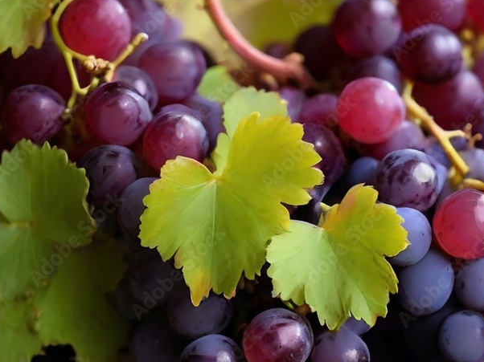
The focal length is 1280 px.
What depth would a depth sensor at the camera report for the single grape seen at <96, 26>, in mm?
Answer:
332 mm
